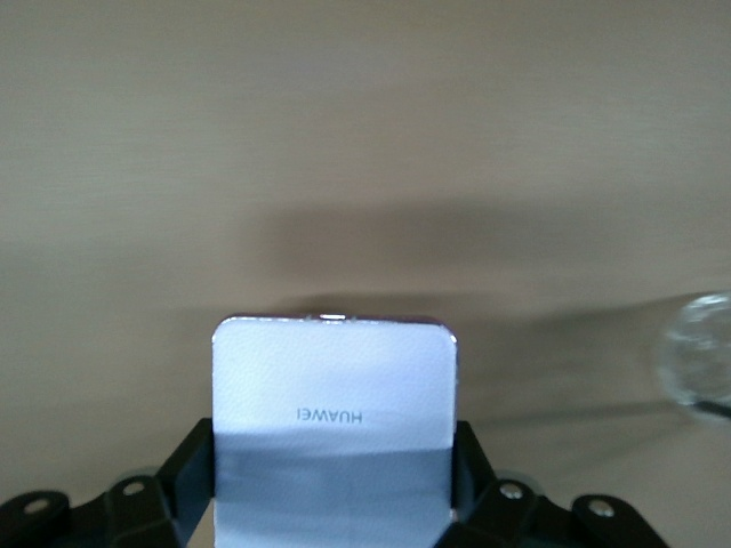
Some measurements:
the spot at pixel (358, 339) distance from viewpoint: 132mm
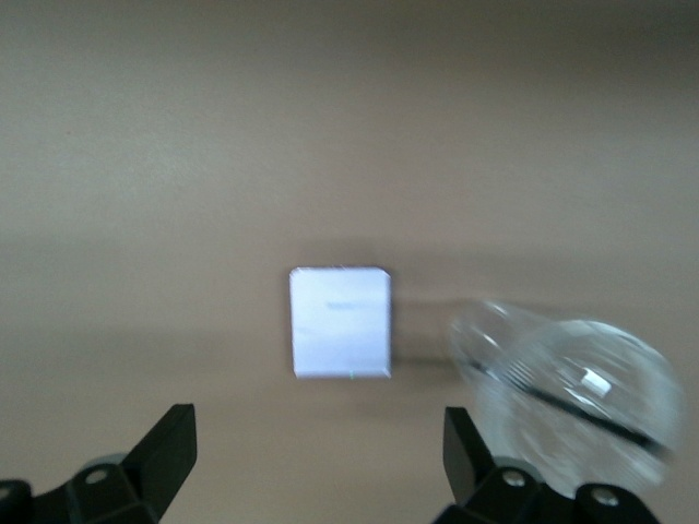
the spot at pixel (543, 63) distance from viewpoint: 317mm
